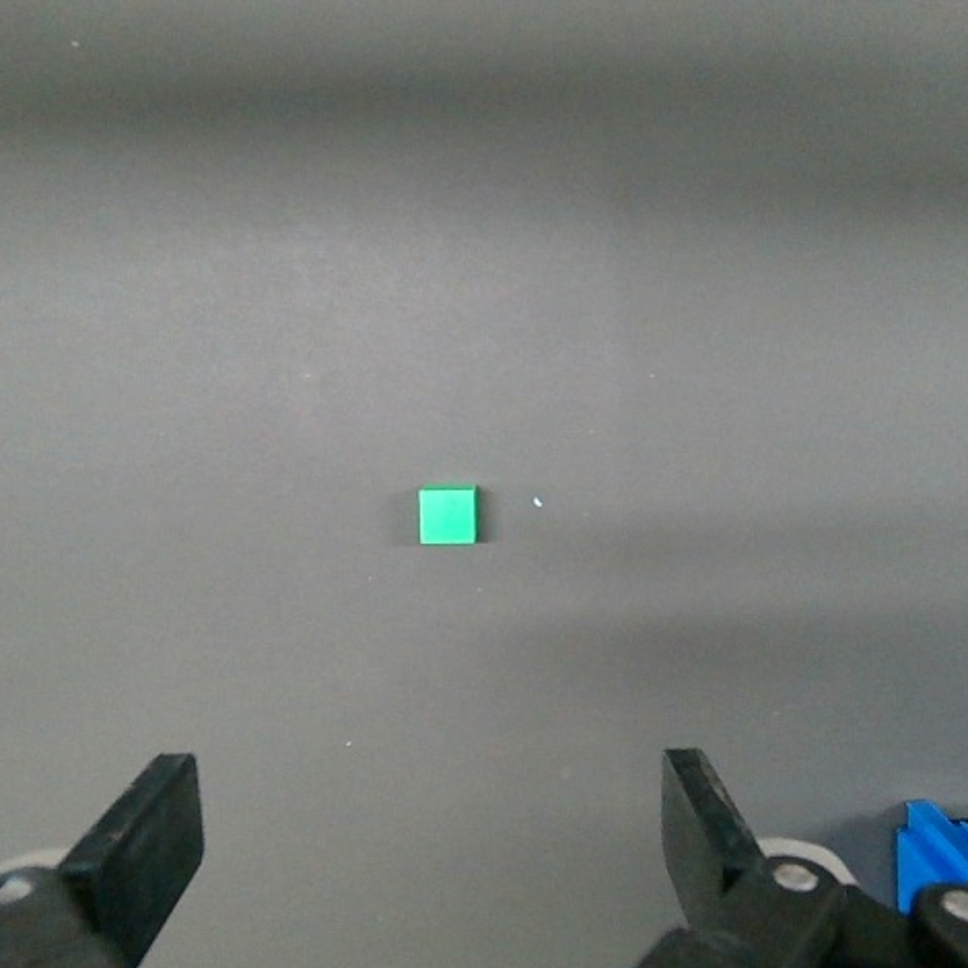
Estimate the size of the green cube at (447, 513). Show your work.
Physical size: about 3.8 cm
Opposite edges: (447, 487), (447, 544)
Size in pixels = 544 - 487 = 57 px
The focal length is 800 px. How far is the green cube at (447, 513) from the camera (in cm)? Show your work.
Distance from the camera = focal length * physical size / size in pixels = 800 * 3.8 / 57 = 53.3 cm
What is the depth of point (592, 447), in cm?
54.4
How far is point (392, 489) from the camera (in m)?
0.55
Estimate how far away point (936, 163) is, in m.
0.51
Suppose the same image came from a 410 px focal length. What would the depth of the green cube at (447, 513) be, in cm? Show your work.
Distance from the camera = focal length * physical size / size in pixels = 410 * 3.8 / 57 = 27.3 cm
